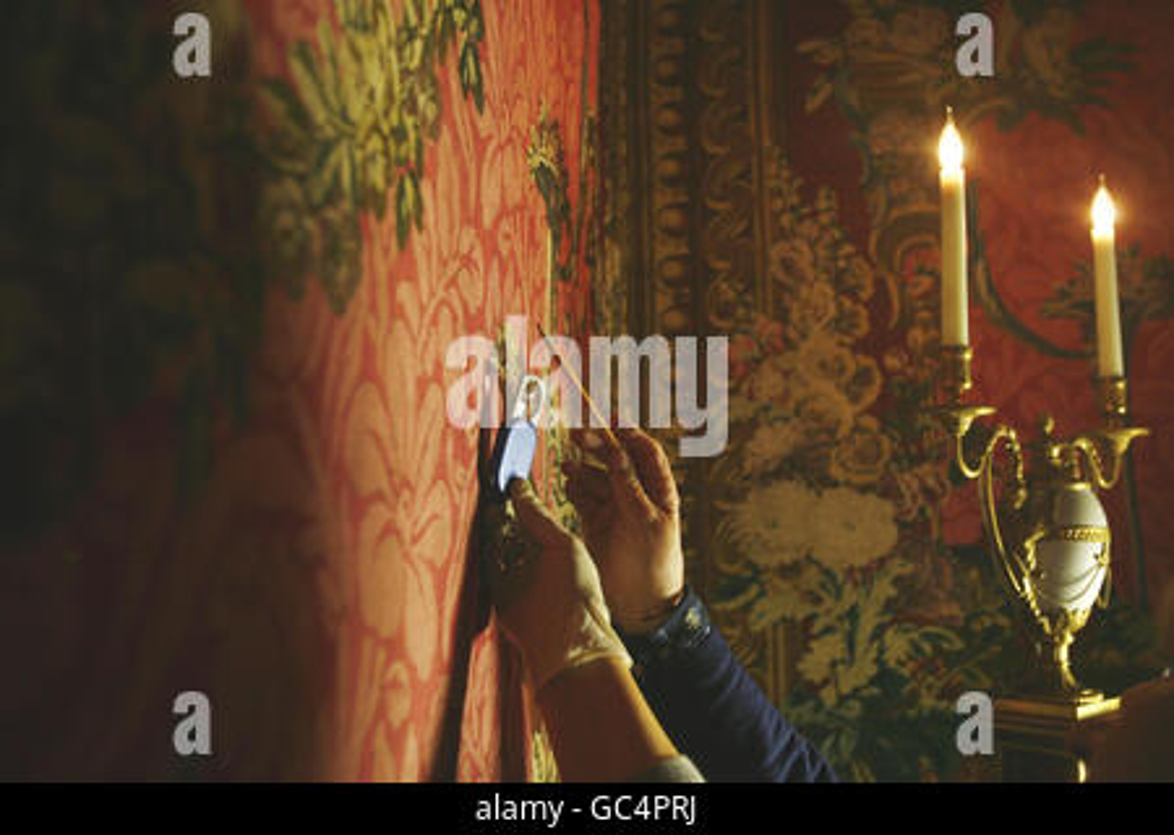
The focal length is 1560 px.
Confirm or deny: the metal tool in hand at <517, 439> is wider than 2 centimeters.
yes
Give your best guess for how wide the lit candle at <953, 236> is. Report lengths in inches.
Looks like 0.8 inches.
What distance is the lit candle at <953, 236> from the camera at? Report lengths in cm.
I'd estimate 149.1 centimeters.
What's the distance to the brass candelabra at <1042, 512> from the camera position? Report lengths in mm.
Around 1579 millimeters.
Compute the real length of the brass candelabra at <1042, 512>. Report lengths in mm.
Around 382 millimeters long.
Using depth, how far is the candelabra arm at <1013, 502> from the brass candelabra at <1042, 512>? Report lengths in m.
Roughly 0.046 meters.
